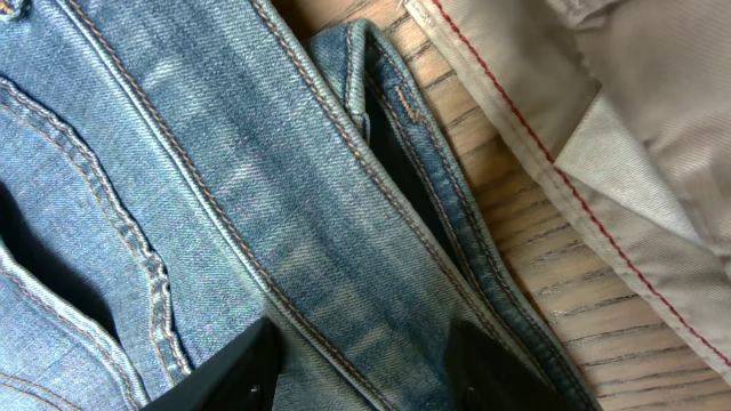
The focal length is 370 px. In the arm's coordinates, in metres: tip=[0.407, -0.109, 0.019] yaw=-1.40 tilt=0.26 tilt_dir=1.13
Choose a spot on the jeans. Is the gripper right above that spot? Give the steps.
Jeans: pixel (234, 188)
Where the gripper would land: (369, 317)
Offset right in the picture: about -0.038 m
Offset up in the picture: about 0.035 m
Picture right, in the arm's axes = (cos(yaw), sin(yaw)) = (cos(-1.40), sin(-1.40)) = (0.170, -0.985)
Picture up, in the arm's axes = (-sin(yaw), cos(yaw)) = (0.985, 0.170)
Move = offset right * picture right + offset up * picture up = -0.038 * (0.170, -0.985) + 0.035 * (0.985, 0.170) = (0.028, 0.043) m
Target = tip + move = (0.407, -0.109) + (0.028, 0.043) = (0.435, -0.066) m
Distance to move = sqrt(0.028^2 + 0.043^2) = 0.051 m
Lined up (within 0.02 m)? 0.051 >= 0.02, so no
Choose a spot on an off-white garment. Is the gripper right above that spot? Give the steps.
Off-white garment: pixel (623, 148)
Where the gripper would land: (369, 317)
Offset right in the picture: about 0.054 m
Offset up in the picture: about 0.050 m
Picture right, in the arm's axes = (cos(yaw), sin(yaw)) = (cos(-1.40), sin(-1.40)) = (0.170, -0.985)
Picture up, in the arm's axes = (-sin(yaw), cos(yaw)) = (0.985, 0.170)
Move = offset right * picture right + offset up * picture up = 0.054 * (0.170, -0.985) + 0.050 * (0.985, 0.170) = (0.058, -0.045) m
Target = tip + move = (0.407, -0.109) + (0.058, -0.045) = (0.465, -0.154) m
Distance to move = sqrt(0.058^2 + (-0.045)^2) = 0.073 m
Lined up (within 0.02 m)? 0.073 >= 0.02, so no
